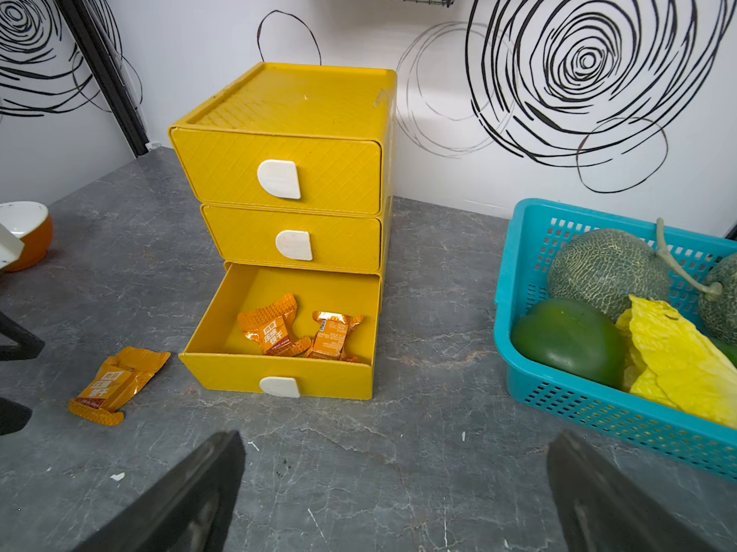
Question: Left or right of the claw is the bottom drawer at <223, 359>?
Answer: left

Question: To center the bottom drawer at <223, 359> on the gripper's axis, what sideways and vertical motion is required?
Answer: left: 16.4 cm; down: 12.3 cm

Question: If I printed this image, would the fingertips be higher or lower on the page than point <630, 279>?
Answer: lower

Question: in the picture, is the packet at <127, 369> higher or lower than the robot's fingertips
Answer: higher

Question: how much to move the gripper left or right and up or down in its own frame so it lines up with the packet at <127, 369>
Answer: left: 29.4 cm; down: 16.5 cm

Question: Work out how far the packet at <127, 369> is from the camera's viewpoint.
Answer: about 35.1 cm

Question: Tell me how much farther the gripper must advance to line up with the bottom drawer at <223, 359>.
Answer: about 17.0 cm

